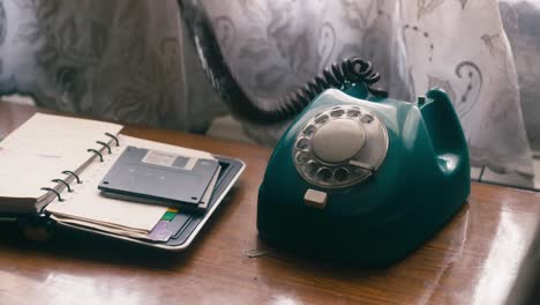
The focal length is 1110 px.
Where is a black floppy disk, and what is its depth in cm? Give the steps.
Position in the image: (162, 178)
Edge pixels: (105, 176), (215, 181)
Size in the image = √((215 - 105)² + (181 - 176)²) = 110 px
Physical size ≈ 9.2 cm
Depth = focal length × physical size / size in the image = 1110 × 9.2 / 110 = 92.8 cm
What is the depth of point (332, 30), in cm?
102.4
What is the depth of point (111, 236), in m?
0.870
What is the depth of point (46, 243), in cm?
89.3
